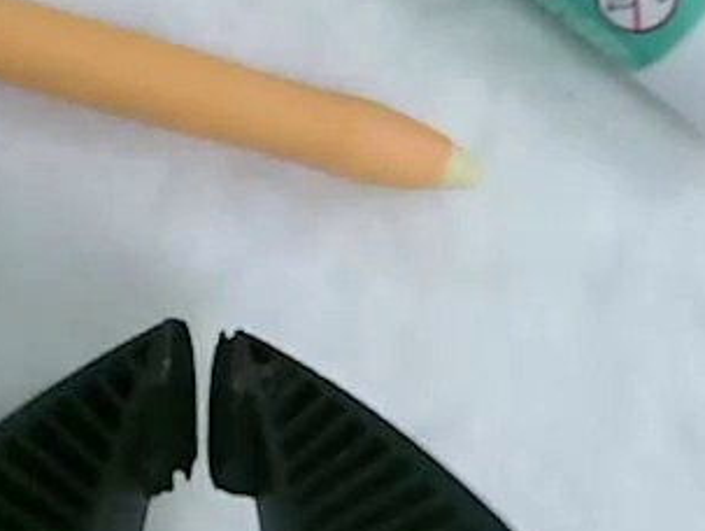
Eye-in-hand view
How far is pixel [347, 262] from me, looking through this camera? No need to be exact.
Pixel [347, 262] sits about 6 inches away.

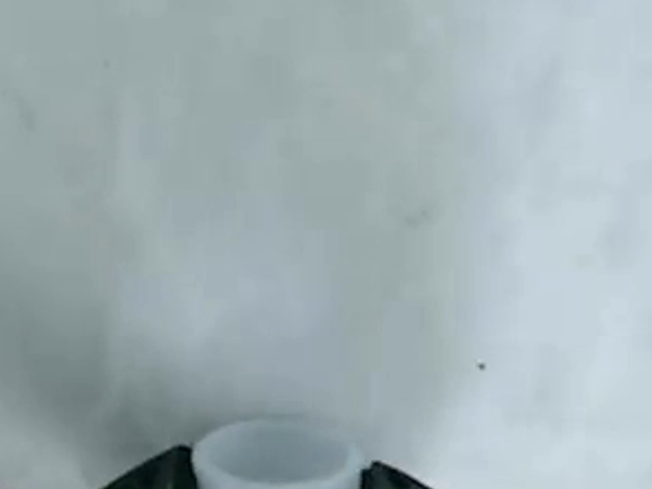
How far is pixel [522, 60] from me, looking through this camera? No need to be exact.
Pixel [522, 60] sits about 5 inches away.

